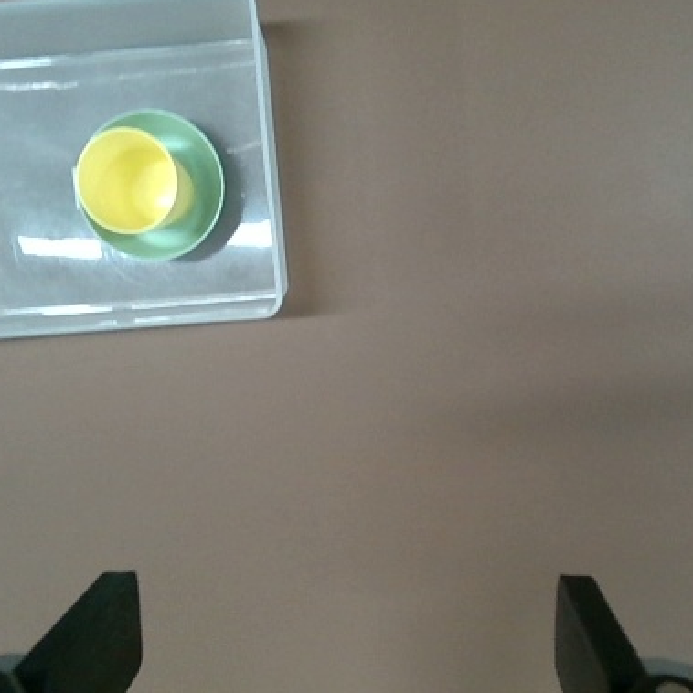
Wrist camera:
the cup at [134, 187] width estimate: 8.6 centimetres
